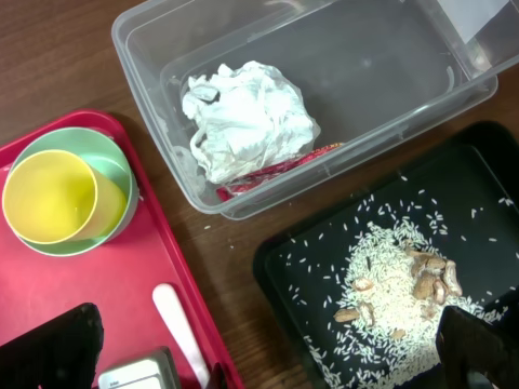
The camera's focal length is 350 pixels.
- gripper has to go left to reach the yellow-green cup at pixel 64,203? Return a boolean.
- True
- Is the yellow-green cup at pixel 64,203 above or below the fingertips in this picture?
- In the picture, the yellow-green cup at pixel 64,203 is above the fingertips.
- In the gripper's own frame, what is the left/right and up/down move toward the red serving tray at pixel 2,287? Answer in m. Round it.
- To center the red serving tray at pixel 2,287 on the tool axis, the gripper moves 0.27 meters left and 0.16 meters down.
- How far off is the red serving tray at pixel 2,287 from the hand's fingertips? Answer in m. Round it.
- The Euclidean distance from the gripper fingertips to the red serving tray at pixel 2,287 is 0.37 meters.
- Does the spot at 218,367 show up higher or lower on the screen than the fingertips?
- In the camera image, the spot at 218,367 appears lower than the fingertips.
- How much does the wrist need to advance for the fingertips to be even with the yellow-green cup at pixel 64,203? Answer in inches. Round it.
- Looking down the gripper's axis, the fingertips are behind the yellow-green cup at pixel 64,203 by 9 inches.
